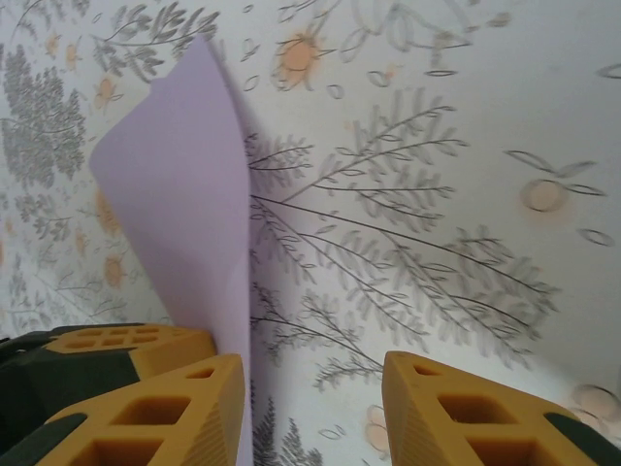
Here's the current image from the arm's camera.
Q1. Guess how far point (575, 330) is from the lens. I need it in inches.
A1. ~3.7 inches.

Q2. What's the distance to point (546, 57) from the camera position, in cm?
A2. ~9.1 centimeters.

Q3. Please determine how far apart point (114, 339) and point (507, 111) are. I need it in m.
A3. ~0.167 meters.

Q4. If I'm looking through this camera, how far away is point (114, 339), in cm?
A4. ~16.1 centimeters.

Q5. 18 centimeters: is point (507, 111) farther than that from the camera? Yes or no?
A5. No.

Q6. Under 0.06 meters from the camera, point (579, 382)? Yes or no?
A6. No.

